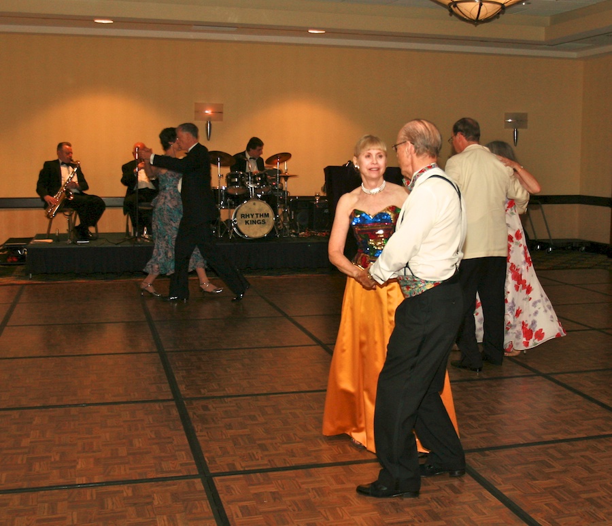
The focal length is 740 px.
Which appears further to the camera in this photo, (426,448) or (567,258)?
(567,258)

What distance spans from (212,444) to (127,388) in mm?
1045

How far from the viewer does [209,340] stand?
5.50 metres

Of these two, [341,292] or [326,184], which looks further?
[326,184]

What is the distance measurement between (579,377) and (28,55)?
8.35m

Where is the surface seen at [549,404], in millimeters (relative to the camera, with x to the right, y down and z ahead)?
(1350, 785, 4102)

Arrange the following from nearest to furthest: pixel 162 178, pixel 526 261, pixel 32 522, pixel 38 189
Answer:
pixel 32 522 < pixel 526 261 < pixel 162 178 < pixel 38 189

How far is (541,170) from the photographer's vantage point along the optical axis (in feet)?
39.6

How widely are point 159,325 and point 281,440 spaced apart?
2.69 m

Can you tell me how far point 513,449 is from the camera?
346 cm

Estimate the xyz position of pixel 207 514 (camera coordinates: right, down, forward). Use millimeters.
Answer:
(-372, 952, 2805)

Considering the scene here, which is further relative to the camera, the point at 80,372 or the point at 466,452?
the point at 80,372

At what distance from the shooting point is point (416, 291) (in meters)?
2.75

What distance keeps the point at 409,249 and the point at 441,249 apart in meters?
0.15

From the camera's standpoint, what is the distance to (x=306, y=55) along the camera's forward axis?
10805mm

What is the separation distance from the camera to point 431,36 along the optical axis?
9.70 meters

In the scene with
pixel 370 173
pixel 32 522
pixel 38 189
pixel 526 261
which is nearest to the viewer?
pixel 32 522

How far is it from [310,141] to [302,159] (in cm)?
29

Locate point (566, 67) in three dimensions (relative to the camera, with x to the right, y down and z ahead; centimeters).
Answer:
(418, -314, 1190)

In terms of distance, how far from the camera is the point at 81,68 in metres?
10.1

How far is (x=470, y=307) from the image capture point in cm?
447

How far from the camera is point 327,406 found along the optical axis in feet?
11.7

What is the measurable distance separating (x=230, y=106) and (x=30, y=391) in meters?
7.05
